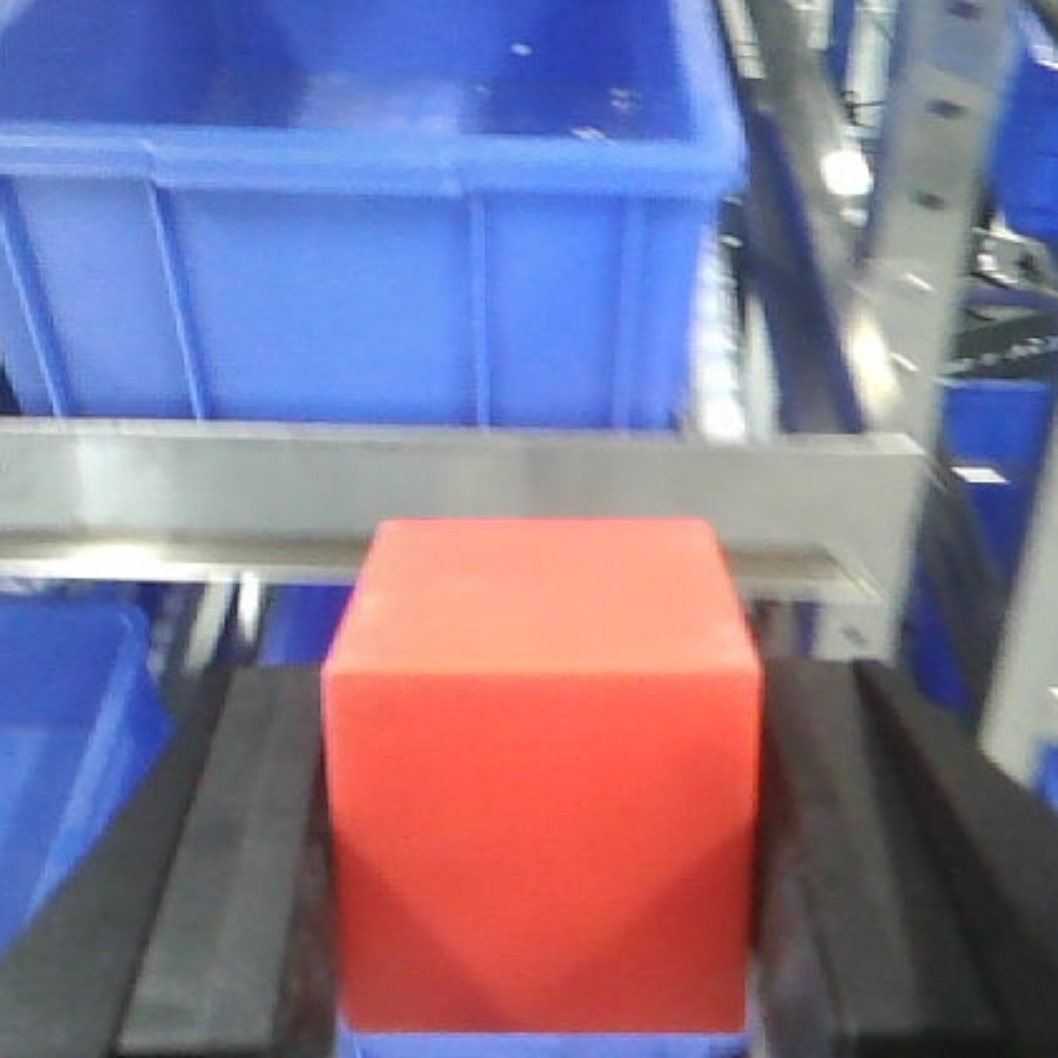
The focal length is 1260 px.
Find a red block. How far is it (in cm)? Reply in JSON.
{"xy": [544, 680], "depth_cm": 9.3}
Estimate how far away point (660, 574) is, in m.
0.110
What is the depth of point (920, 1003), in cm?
7.5
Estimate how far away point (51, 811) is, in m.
1.082
